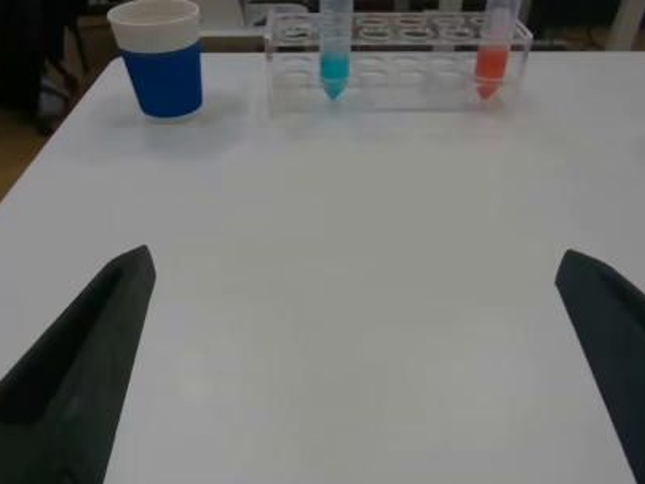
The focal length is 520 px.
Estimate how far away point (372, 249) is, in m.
0.351
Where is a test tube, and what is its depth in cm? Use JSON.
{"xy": [332, 23], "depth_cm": 44.5}
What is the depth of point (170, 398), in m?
0.265
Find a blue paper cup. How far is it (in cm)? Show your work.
Pixel: (155, 24)
Edges: (125, 61), (200, 58)
Size in the image = √((200 - 125)² + (61 - 58)²) = 75 px
Actual size ≈ 6.4 cm
Distance = focal length · actual size / size in the image = 520 · 6.4 / 75 = 44.4 cm
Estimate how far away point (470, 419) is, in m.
0.255
